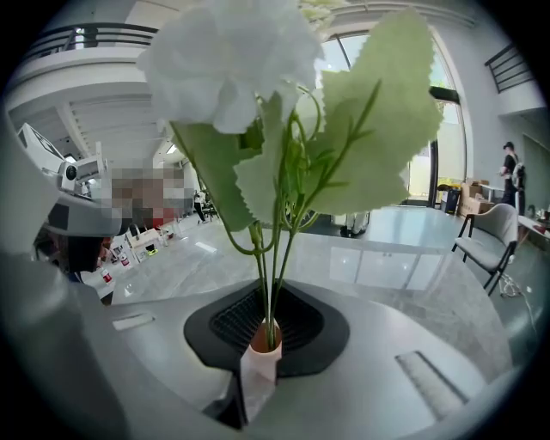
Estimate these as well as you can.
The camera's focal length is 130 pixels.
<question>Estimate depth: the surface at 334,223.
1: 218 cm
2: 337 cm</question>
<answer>1</answer>
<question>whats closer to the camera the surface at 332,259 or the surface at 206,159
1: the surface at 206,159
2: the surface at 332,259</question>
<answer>1</answer>
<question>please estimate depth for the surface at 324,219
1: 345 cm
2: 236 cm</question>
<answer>2</answer>
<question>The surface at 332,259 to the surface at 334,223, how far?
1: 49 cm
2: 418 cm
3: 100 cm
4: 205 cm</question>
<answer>4</answer>
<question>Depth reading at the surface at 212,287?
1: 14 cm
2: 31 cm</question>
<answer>2</answer>
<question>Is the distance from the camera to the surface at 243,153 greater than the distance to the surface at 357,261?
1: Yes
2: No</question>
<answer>2</answer>
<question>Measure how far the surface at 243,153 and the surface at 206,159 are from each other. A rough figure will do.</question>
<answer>3 cm</answer>
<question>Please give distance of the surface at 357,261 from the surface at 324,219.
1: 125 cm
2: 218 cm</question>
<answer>2</answer>
